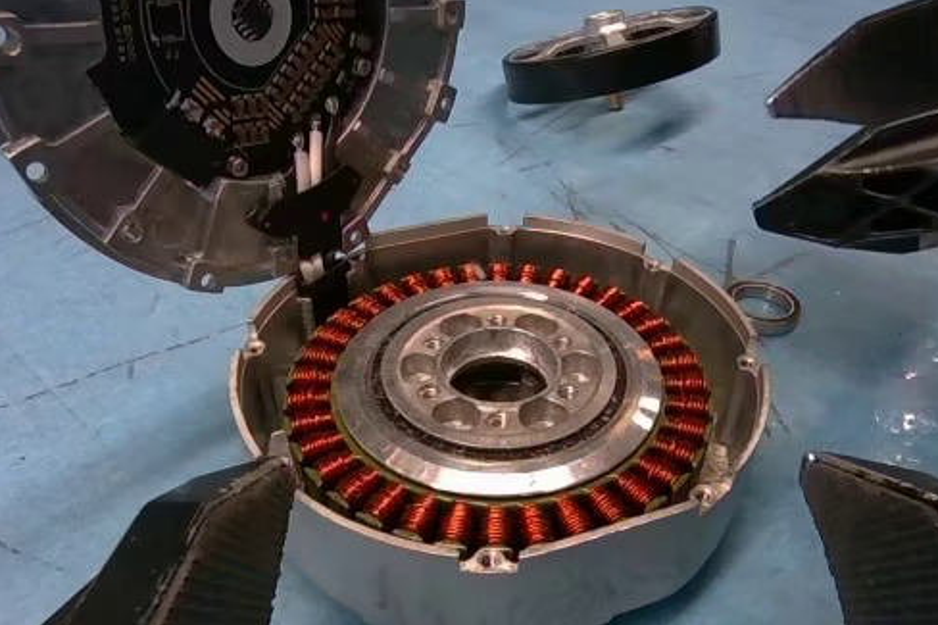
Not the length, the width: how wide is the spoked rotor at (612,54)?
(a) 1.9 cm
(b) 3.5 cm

b

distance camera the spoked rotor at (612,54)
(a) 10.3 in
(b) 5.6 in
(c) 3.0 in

a

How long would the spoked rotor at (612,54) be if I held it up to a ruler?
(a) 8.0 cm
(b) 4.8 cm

a

